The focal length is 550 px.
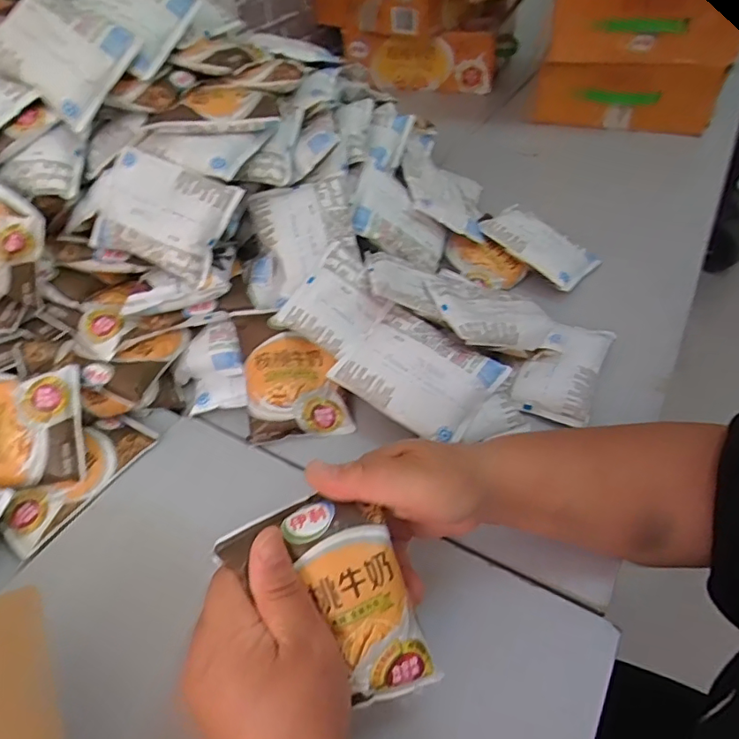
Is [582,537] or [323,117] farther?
[323,117]

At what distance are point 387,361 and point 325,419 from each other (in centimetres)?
7.8

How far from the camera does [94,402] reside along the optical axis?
1.612 ft

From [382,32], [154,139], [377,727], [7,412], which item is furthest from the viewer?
[382,32]

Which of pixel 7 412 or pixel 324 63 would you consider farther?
pixel 324 63

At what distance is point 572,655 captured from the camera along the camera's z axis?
35.9cm

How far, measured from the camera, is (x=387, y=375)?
1.562 feet

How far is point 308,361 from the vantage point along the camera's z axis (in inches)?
19.99

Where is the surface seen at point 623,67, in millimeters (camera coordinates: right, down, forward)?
(378, -449, 803)

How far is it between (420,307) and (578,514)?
0.737 feet

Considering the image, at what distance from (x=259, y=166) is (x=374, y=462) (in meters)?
0.336

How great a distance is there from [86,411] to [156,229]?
0.172 meters

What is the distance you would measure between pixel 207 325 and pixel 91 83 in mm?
230

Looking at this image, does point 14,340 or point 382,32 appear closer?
point 14,340

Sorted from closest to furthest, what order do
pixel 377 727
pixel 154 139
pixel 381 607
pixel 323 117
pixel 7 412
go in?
pixel 381 607, pixel 377 727, pixel 7 412, pixel 154 139, pixel 323 117

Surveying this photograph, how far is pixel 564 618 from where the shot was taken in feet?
1.224

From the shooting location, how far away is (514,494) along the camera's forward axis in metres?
0.340

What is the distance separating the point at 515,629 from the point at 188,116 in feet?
1.617

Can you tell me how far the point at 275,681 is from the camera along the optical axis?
0.814ft

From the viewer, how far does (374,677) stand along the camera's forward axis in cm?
28.7

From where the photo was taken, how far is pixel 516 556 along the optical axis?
15.80 inches

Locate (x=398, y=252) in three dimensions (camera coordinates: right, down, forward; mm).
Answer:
(30, -122, 567)

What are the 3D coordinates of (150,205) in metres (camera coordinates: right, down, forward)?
(-0.192, -0.144, 0.479)
